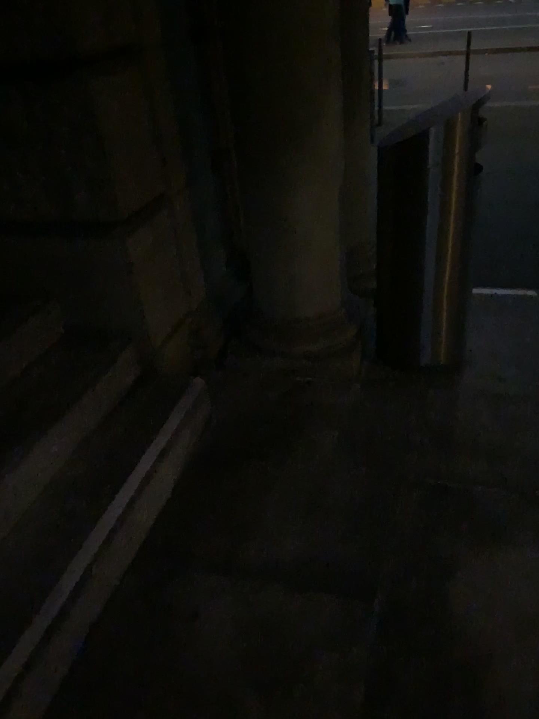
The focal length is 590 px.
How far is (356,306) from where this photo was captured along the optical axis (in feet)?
9.59

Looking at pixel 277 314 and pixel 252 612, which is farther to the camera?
pixel 277 314

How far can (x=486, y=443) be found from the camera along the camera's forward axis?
2061mm

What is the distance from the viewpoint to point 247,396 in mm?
2447

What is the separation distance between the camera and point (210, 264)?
2.67 m

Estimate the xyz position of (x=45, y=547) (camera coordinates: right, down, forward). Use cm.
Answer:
(-63, 55, 166)

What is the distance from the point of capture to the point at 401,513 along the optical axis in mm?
1835

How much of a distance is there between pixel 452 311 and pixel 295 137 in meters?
0.90

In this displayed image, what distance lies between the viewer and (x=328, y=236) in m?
2.32

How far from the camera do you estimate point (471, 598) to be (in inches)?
61.8

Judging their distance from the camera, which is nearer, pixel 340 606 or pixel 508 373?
pixel 340 606

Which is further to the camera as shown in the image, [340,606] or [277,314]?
[277,314]

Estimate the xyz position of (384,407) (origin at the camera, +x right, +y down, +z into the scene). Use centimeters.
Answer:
(45, 21, 229)

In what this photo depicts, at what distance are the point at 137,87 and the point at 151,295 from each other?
739mm

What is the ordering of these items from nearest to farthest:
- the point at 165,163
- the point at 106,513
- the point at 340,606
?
the point at 340,606 < the point at 106,513 < the point at 165,163

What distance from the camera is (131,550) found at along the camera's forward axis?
5.83 ft

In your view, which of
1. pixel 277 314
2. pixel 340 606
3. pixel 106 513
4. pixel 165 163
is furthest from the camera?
pixel 277 314

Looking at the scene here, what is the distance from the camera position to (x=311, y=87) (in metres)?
2.04

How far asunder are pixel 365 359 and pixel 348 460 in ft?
2.02

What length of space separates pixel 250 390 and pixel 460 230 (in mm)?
1031

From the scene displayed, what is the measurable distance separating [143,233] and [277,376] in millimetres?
815

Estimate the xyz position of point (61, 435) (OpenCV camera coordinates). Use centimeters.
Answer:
(-66, 27, 191)

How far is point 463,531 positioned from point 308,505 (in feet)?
1.55
